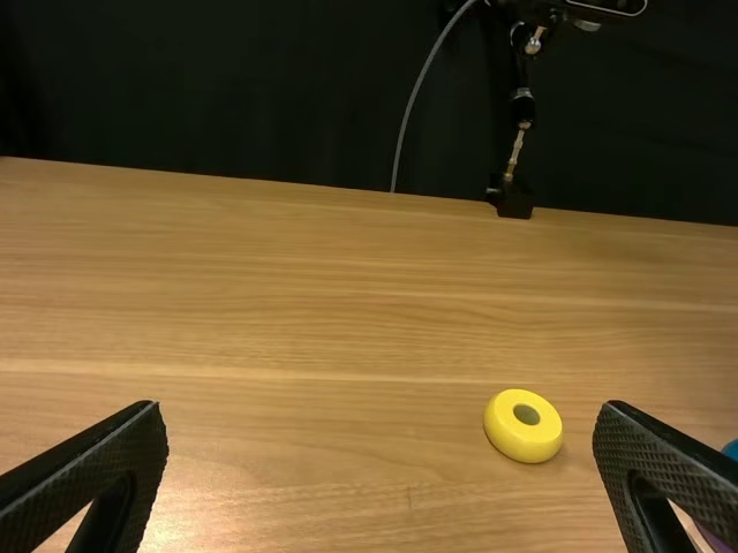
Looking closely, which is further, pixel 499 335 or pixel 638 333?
pixel 638 333

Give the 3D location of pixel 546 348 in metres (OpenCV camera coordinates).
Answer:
(0.143, 0.062, 0.372)

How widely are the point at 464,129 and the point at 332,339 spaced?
425mm

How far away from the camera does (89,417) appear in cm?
25.8

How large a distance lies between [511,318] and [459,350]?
0.250 feet

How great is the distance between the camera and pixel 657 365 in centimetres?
37.3

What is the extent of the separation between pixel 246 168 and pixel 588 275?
0.468 metres

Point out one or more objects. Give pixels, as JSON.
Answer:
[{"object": "grey cable", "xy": [407, 113]}]

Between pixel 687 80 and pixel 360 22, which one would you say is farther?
pixel 687 80

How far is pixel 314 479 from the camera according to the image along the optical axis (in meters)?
0.245

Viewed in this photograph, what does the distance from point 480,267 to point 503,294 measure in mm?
47

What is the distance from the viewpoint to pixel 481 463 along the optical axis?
0.269 m

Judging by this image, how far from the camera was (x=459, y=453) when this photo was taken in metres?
0.273

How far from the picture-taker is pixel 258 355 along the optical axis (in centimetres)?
32.0

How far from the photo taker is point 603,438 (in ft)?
0.258

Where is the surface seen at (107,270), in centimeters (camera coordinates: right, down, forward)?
(-22.5, -0.3, 38.0)

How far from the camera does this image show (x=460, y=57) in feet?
1.952

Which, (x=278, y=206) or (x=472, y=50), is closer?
(x=278, y=206)
